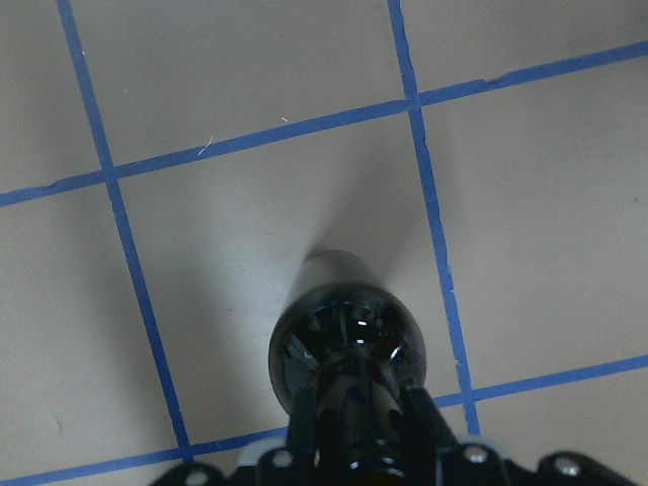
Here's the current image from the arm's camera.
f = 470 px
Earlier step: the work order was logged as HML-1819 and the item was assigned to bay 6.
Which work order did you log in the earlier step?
The work order was HML-1819.
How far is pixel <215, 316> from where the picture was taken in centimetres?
38.1 cm
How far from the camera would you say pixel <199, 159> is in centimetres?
36.3 cm
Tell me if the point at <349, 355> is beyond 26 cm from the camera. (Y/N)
N
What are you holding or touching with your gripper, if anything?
A glossy black round object is right at my gripper, but I can't tell for sure whether I'm holding it.
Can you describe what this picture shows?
It shows a pale surface marked with a grid of blue lines, with a dark, glossy round object near the bottom and dark hardware with metal bolts at the lower edge.
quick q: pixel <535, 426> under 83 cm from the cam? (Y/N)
Y
